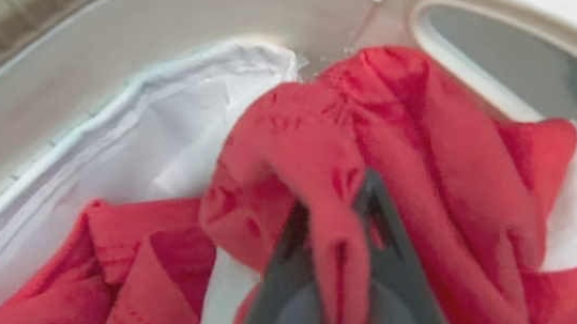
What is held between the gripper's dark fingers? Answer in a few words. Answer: a piece of red cloth
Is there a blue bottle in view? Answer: No, there's no blue bottle.
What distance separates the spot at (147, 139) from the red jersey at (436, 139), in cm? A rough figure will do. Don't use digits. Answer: Nine centimetres
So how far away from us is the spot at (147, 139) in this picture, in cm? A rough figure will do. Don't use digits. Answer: Sixteen centimetres
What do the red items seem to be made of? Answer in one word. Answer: fabric
